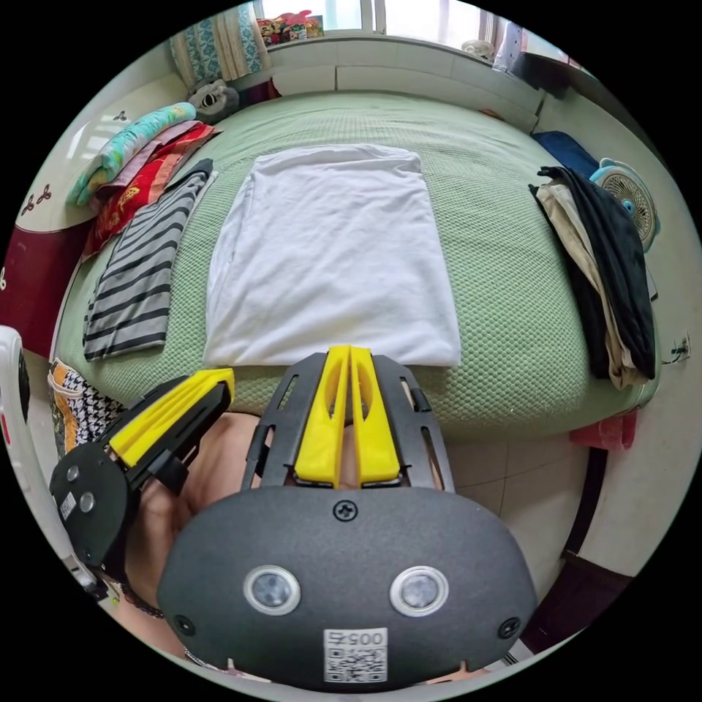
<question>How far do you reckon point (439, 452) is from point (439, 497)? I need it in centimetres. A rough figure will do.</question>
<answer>2 cm</answer>
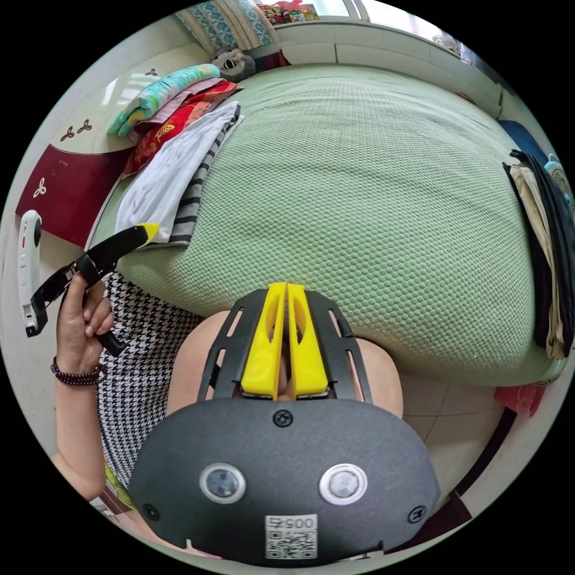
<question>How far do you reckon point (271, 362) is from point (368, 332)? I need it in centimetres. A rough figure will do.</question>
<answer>12 cm</answer>
